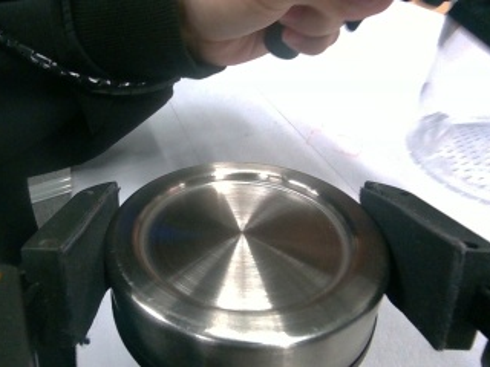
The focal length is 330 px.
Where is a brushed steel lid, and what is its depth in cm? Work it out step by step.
Position in the image: (247, 260)
Opposite edges: (107, 264), (386, 264)
Apparent size = 386 - 107 = 279 px
Physical size ≈ 6.2 cm
Depth = focal length × physical size / apparent size = 330 × 6.2 / 279 = 7.3 cm
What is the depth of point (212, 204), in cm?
9.2
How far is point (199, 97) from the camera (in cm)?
35.5
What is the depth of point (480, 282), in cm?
6.3
